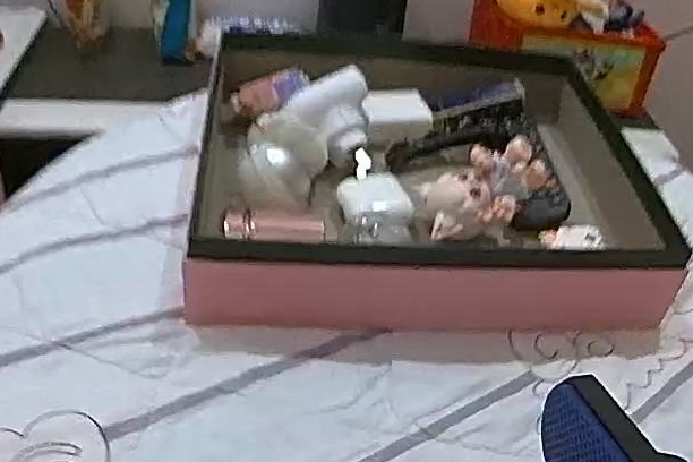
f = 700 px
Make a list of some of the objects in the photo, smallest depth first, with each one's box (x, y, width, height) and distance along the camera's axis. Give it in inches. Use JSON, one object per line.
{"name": "pink storage box", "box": [183, 33, 507, 298], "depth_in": 13.5}
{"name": "pink cylindrical bottle", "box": [222, 207, 106, 35], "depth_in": 14.2}
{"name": "pink plush figurine", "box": [424, 169, 93, 71], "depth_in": 15.5}
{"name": "pink plush figurine", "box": [470, 136, 80, 69], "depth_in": 15.8}

